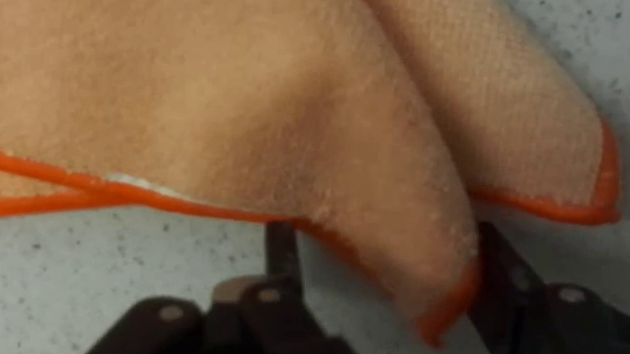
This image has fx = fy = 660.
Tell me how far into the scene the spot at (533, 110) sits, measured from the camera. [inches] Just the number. 6.3
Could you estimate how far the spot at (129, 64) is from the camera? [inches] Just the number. 6.0
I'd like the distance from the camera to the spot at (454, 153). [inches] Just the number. 6.5
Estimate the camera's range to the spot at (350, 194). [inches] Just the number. 6.2
